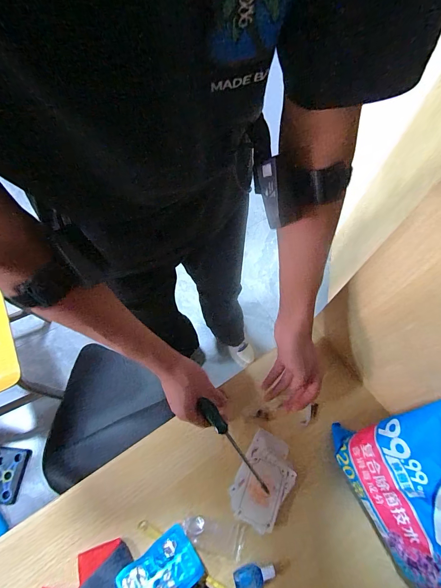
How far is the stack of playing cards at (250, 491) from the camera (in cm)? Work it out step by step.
Edges: (283, 441), (244, 522)
True size across the line of sight ≈ 13.5 cm
Size in pixels = √((283 − 244)² + (522 − 441)²) = 90 px
Focal length ≈ 300 px
Depth = focal length × true size ÷ size in pixels = 300 × 13.5 ÷ 90 = 45.0 cm
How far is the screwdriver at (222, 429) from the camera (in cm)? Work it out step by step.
Edges: (196, 403), (268, 490)
True size across the line of sight ≈ 16.4 cm
Size in pixels = √((268 − 196)² + (490 − 403)²) = 113 px
Depth = focal length × true size ÷ size in pixels = 300 × 16.4 ÷ 113 = 43.5 cm
